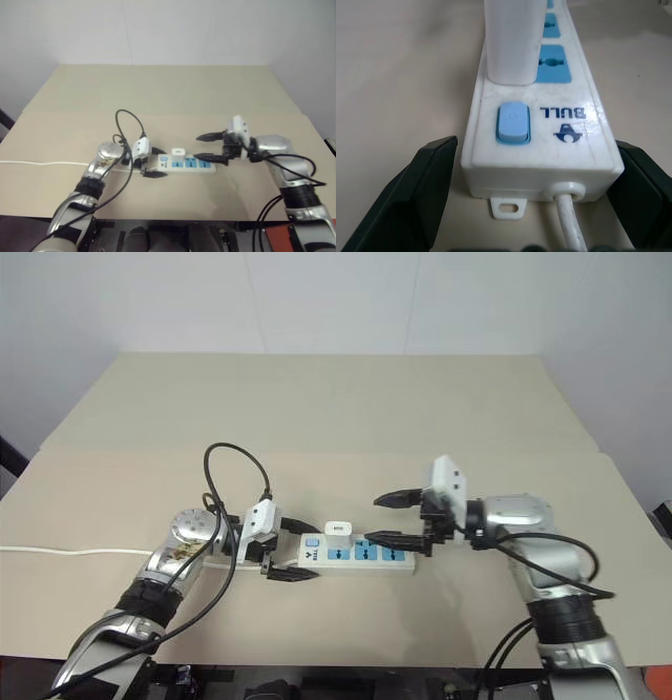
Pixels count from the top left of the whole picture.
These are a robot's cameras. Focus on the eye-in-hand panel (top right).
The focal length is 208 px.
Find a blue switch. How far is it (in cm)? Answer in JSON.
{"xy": [513, 123], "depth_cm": 7.9}
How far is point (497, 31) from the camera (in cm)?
7.6
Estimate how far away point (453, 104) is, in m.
0.135
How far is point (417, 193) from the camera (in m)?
0.060
